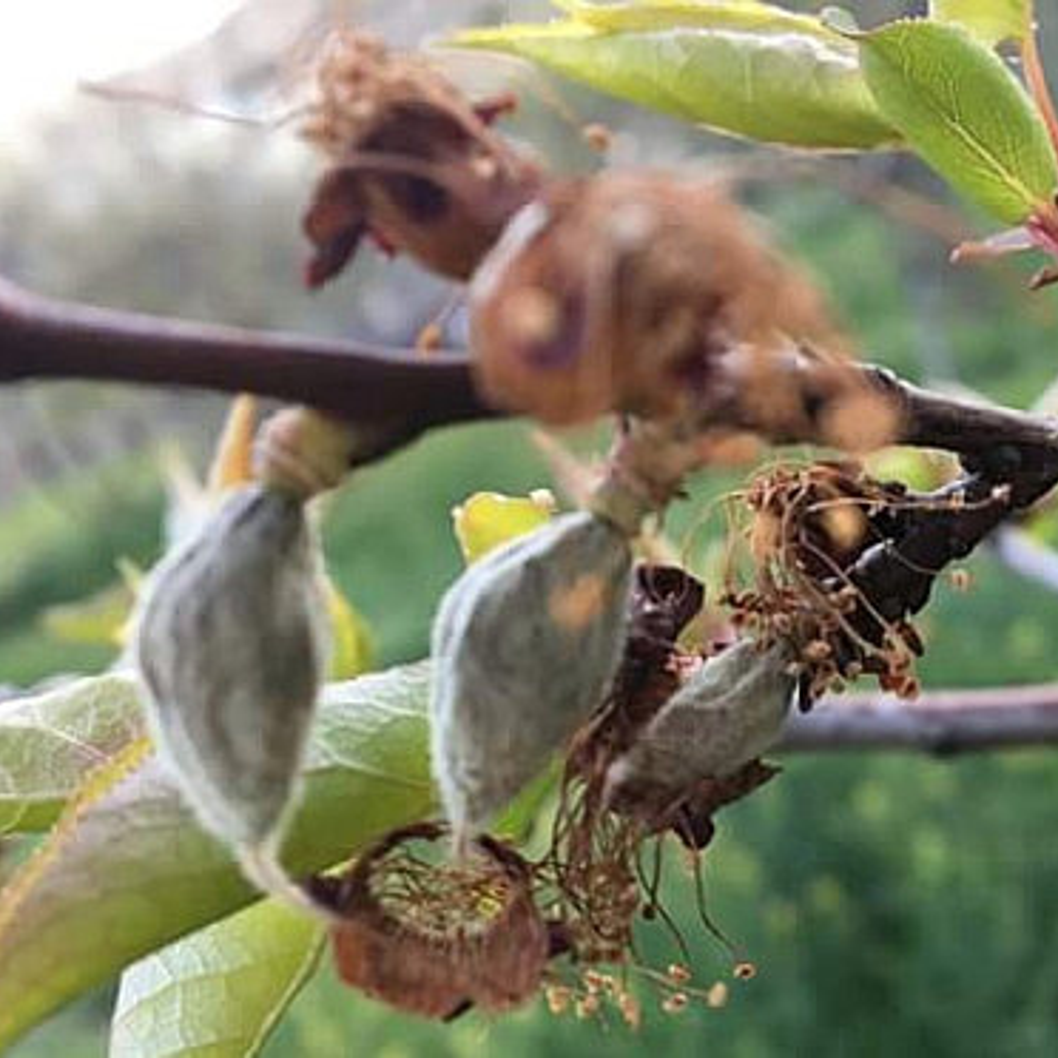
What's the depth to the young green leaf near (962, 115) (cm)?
15.4

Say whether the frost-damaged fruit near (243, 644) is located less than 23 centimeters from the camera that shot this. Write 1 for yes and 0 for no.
1

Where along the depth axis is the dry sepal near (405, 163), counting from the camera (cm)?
13.4

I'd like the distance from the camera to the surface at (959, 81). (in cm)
15.3

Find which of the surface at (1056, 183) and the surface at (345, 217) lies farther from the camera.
surface at (1056, 183)

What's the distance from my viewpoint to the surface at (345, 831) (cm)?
14.1

